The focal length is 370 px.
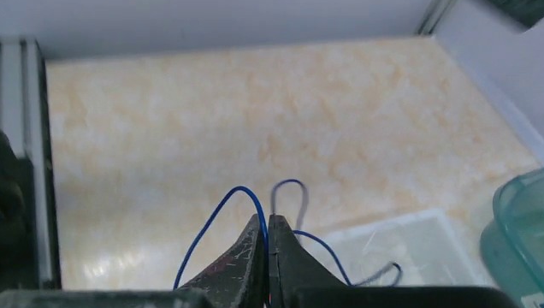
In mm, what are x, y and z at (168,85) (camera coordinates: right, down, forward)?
(-149, -99, 541)

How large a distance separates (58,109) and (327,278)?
19.59 inches

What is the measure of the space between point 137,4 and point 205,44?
12.8 centimetres

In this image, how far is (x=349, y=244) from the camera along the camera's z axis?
36.9 cm

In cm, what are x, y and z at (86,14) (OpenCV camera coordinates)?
(-26.4, -19.8, 54.0)

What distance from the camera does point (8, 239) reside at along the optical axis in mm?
335

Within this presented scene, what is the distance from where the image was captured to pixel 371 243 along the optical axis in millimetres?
386

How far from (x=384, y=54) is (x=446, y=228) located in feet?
1.310

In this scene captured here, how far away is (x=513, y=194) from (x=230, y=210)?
34.2 centimetres

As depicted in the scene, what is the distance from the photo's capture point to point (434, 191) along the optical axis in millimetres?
519

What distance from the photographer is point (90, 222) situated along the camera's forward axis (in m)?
0.402

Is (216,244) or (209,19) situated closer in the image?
(216,244)

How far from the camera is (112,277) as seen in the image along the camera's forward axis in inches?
14.69

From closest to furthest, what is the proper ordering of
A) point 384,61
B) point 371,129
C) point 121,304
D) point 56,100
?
point 121,304 → point 56,100 → point 371,129 → point 384,61

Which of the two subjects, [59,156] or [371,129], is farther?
[371,129]

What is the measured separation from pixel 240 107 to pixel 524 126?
0.502 metres

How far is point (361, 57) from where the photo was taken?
66.7 cm

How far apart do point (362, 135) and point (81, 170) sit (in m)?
0.382

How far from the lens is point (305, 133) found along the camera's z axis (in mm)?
536

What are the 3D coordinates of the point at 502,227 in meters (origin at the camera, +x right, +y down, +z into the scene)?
(0.259, 0.082, 0.402)

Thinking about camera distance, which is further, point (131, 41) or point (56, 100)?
point (131, 41)

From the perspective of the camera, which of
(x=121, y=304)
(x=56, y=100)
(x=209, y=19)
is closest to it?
(x=121, y=304)

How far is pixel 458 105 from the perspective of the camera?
644mm
